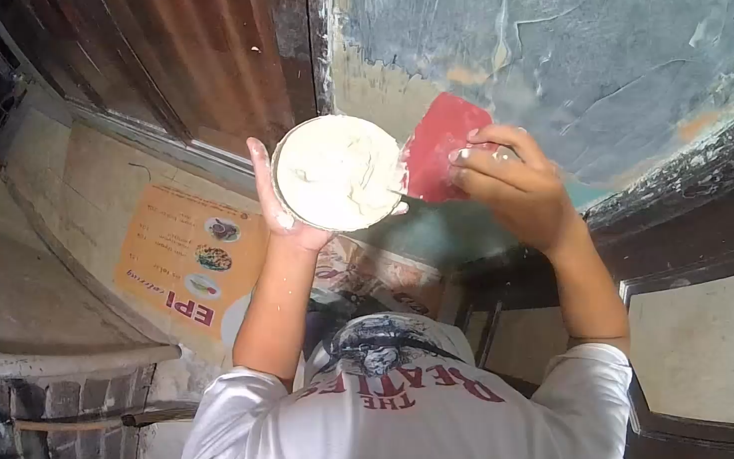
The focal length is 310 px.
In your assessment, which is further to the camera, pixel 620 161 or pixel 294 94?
pixel 294 94

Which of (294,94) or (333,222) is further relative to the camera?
(294,94)

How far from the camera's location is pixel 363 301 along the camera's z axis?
1442mm

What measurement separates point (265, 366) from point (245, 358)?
3.0 cm

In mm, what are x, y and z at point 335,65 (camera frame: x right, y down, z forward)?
(-54, -271, 455)

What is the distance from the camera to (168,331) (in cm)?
128.6

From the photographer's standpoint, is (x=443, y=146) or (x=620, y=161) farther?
(x=620, y=161)

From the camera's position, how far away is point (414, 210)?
917mm

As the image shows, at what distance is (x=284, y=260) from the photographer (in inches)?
13.52

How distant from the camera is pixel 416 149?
0.30 m

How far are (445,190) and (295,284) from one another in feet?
0.68

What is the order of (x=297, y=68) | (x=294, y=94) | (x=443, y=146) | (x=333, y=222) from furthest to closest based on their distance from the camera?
1. (x=294, y=94)
2. (x=297, y=68)
3. (x=333, y=222)
4. (x=443, y=146)

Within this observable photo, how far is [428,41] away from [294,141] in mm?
223

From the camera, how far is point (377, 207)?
1.086 ft

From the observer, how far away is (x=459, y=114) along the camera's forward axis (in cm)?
27.9

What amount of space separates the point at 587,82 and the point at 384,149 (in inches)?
11.37

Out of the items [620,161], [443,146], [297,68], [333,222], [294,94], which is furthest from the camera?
[294,94]

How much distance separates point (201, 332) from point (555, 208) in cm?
163.1

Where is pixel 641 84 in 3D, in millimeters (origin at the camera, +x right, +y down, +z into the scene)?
(349, -181, 237)

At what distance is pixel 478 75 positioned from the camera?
369 millimetres

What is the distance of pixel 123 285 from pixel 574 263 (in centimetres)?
197.8

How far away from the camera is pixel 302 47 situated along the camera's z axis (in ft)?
1.48

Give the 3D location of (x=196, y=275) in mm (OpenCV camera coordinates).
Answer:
(-901, 250, 1432)
